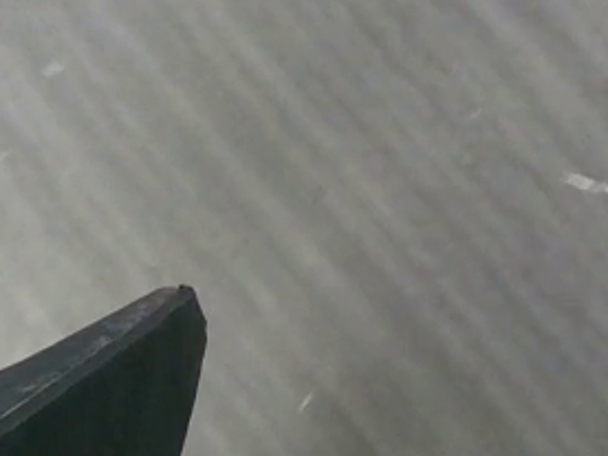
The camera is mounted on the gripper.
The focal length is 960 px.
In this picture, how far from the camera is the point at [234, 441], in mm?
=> 197
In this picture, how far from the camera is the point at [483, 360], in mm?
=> 194
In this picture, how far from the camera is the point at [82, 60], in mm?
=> 222
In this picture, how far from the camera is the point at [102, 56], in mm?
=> 222
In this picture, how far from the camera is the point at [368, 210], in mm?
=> 205
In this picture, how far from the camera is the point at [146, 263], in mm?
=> 209
